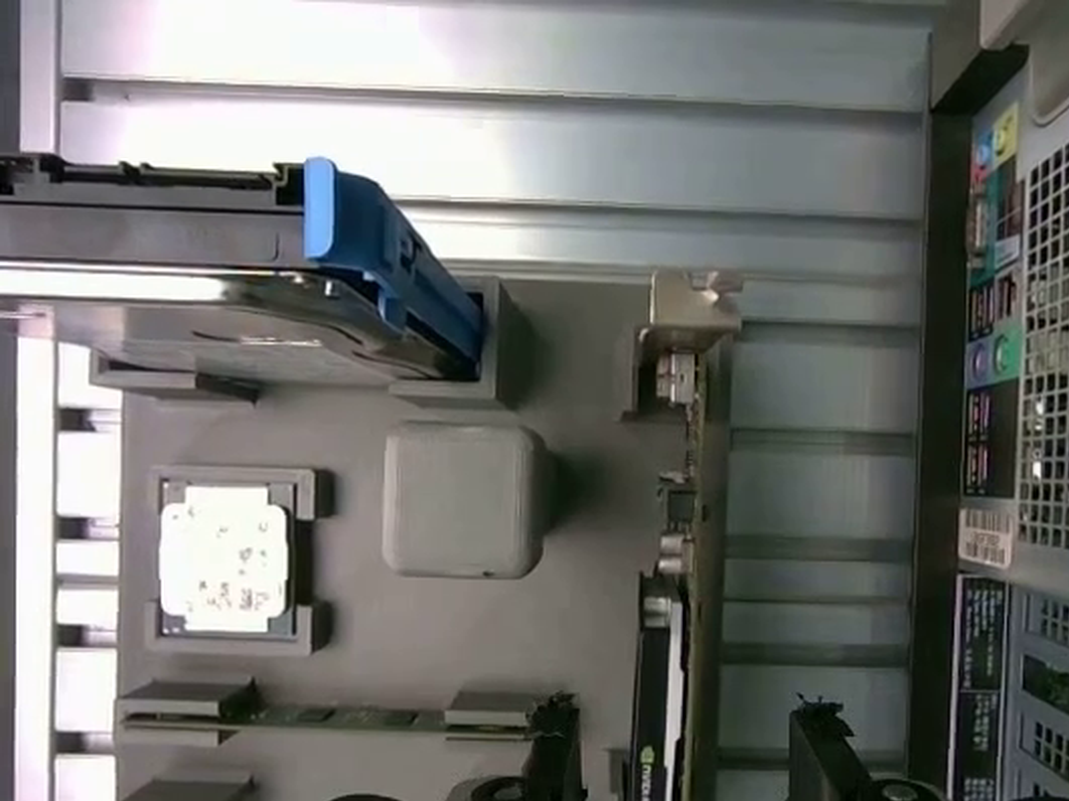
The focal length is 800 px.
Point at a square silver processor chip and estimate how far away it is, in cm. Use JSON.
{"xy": [228, 560], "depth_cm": 26.8}
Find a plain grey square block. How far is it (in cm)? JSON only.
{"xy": [466, 500], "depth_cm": 14.6}
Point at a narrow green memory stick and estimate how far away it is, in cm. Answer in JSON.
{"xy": [347, 715], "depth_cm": 27.5}
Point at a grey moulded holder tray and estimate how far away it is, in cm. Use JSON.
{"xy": [588, 473], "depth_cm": 28.7}
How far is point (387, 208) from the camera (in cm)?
14.1
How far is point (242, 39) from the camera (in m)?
0.28
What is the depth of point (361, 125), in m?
0.29
